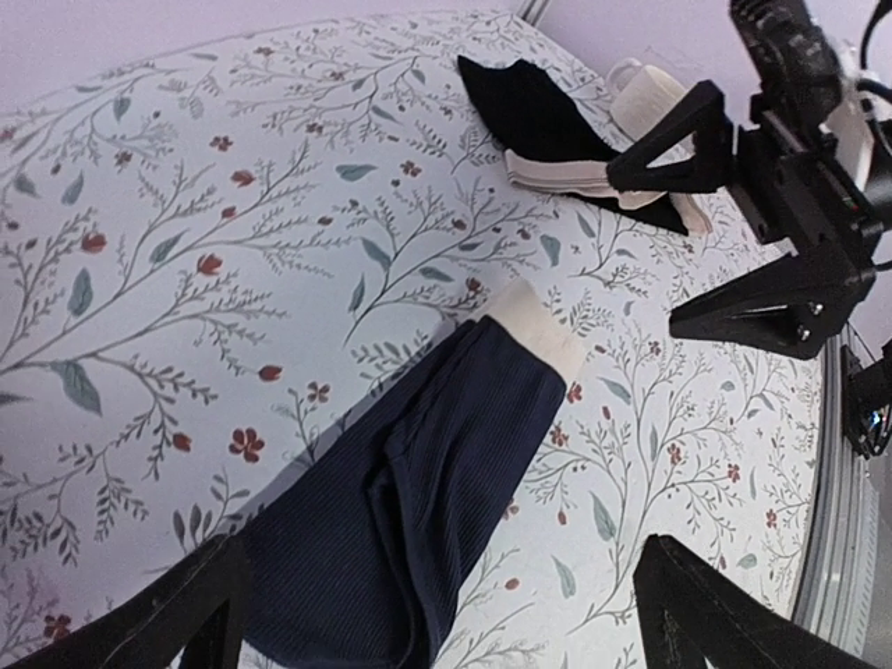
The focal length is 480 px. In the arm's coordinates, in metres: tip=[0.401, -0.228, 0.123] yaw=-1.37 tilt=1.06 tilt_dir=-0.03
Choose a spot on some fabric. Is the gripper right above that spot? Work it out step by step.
Fabric: pixel (364, 554)
Going straight down, the gripper lands at: (345, 581)
Error right in the image ≈ 0.008 m
Error up in the image ≈ 0.013 m
Image right, in the arm's axes = (cos(yaw), sin(yaw)) = (cos(-1.37), sin(-1.37)) = (0.199, -0.980)
Image up, in the arm's axes = (-sin(yaw), cos(yaw)) = (0.980, 0.199)
Move = error right × image right + error up × image up = 0.008 × (0.199, -0.980) + 0.013 × (0.980, 0.199) = (0.014, -0.005) m
Goal = tip + move = (0.401, -0.228) + (0.014, -0.005) = (0.415, -0.233) m
Distance to move = √(0.014² + (-0.005)²) = 0.015 m
Lined up (within 0.02 m)? 0.015 < 0.02, so yes
